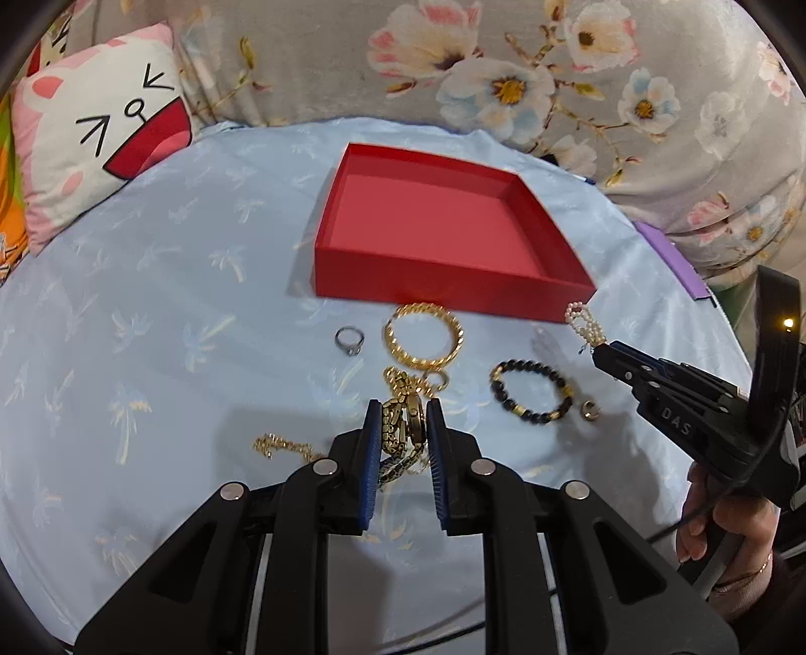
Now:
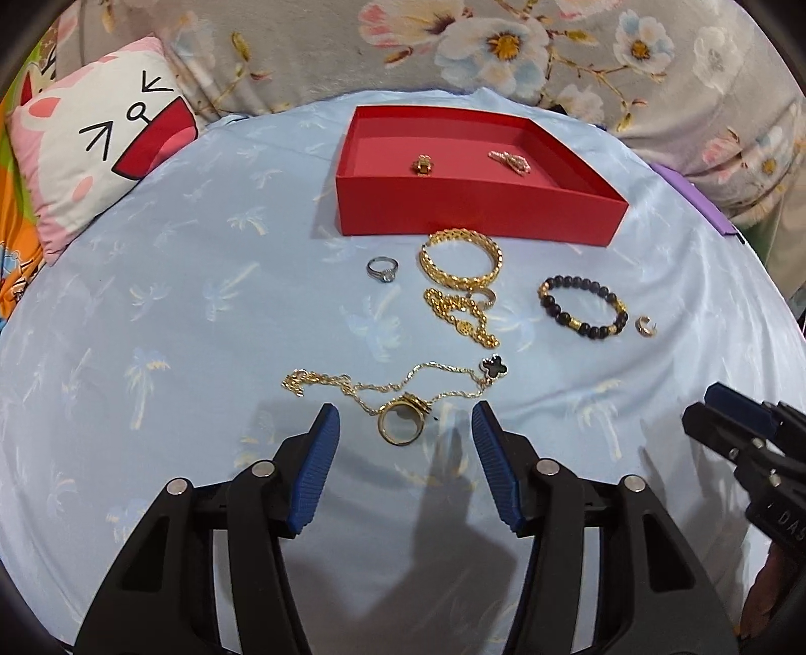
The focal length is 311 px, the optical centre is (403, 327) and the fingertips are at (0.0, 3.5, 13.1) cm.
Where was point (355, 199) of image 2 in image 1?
[330, 268]
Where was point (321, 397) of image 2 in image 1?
[287, 462]
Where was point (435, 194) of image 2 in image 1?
[408, 271]
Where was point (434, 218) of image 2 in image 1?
[404, 290]
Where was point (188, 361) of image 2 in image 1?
[168, 406]
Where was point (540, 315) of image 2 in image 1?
[488, 400]
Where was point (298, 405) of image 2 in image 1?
[267, 465]
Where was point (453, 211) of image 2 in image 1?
[423, 286]
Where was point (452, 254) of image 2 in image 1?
[416, 330]
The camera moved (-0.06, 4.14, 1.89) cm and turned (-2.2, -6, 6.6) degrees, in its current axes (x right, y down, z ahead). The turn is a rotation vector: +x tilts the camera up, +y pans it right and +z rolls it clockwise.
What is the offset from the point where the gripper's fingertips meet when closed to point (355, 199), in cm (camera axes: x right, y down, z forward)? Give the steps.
Same point in image 1: (330, 268)
Lens distortion: too large to triangulate
Estimated depth ≈ 19.6 cm
Right of the camera ≈ -3.2 cm
Down from the camera ≈ -8.7 cm
Offset = (right, down, depth) − fingertips = (-3.2, -8.7, 19.6) − (0.0, 3.5, 13.1) = (-3.2, -12.2, 6.5) cm
If I closed now, would that point be between the fingertips? no
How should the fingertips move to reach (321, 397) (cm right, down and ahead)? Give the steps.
Same point in image 1: (287, 462)
Lens distortion: too large to triangulate
Estimated depth ≈ 14.3 cm
Right of the camera ≈ -3.9 cm
Down from the camera ≈ 3.4 cm
Offset = (right, down, depth) − fingertips = (-3.9, 3.4, 14.3) − (0.0, 3.5, 13.1) = (-3.9, -0.1, 1.2) cm
If I closed now, would that point be between the fingertips? maybe
